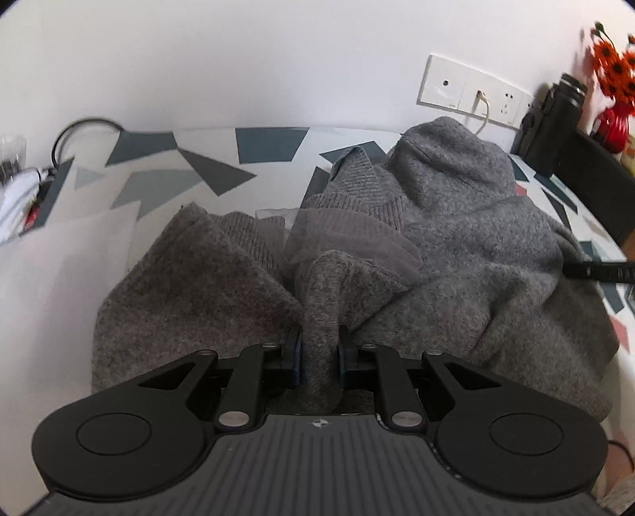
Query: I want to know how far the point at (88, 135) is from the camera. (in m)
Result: 0.329 m, roughly.
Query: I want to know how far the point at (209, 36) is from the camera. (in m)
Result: 0.301 m, roughly.
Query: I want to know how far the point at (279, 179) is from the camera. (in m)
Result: 0.323 m, roughly.
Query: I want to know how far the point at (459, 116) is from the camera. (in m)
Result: 0.483 m, roughly.
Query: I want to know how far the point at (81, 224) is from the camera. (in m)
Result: 0.241 m, roughly.
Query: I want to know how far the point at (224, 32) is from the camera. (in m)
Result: 0.303 m, roughly.
